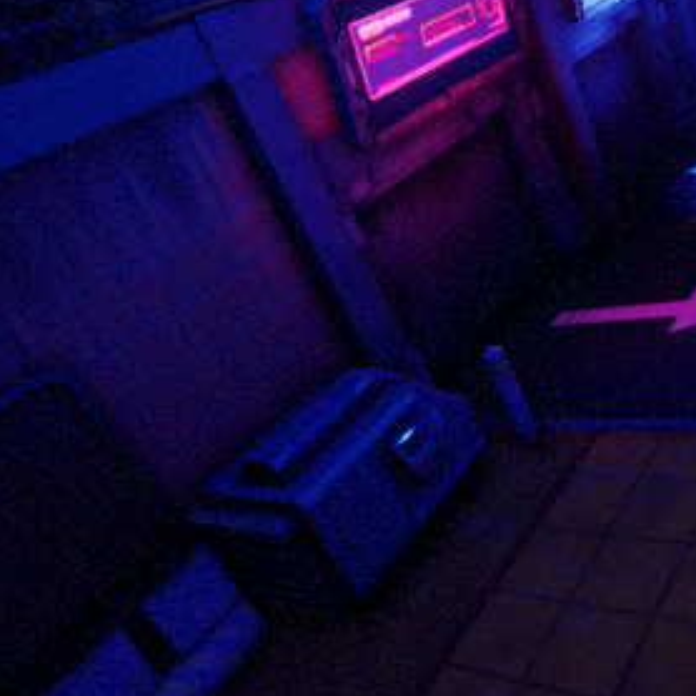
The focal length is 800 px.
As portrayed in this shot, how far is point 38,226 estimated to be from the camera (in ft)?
22.3

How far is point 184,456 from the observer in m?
7.46

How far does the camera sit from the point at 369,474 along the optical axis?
660 centimetres

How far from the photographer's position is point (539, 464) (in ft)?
24.1

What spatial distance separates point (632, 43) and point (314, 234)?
9.79 meters

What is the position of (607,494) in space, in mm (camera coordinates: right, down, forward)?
(2210, 1241, 6483)

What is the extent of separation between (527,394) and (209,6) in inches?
204

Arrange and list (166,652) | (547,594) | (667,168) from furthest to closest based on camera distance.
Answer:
(667,168), (166,652), (547,594)

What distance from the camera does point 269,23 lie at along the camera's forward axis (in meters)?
7.92

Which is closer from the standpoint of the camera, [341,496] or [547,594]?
[547,594]

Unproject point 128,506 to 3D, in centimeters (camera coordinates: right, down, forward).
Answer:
(-170, 130, 713)

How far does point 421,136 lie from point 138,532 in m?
6.08

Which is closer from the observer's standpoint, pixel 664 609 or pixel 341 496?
pixel 664 609

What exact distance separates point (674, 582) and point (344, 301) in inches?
172

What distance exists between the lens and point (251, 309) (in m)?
7.99

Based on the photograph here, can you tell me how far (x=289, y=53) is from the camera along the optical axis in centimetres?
843

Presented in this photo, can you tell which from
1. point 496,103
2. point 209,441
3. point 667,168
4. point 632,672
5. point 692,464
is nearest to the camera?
point 632,672

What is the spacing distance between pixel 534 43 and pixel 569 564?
26.0 ft

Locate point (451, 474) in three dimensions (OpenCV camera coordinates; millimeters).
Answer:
(989, 1147, 7249)

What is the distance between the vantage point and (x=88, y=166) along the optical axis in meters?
7.06

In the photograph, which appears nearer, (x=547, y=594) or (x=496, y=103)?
(x=547, y=594)

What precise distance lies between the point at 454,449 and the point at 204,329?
250 centimetres

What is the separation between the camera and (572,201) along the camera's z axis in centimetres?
1193
